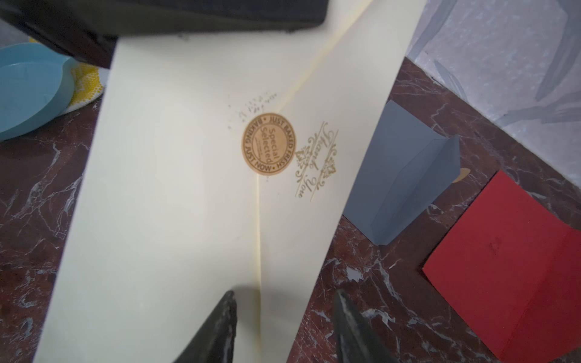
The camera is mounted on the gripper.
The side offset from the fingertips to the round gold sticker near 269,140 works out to 7 mm to the left.
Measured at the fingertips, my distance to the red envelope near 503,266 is 332 mm.
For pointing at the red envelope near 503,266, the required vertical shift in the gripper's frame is down.
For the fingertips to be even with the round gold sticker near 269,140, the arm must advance 23 mm.
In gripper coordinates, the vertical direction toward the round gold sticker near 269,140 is up.
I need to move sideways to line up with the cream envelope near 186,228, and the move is 40 mm to the left.
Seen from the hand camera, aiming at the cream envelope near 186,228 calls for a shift up.
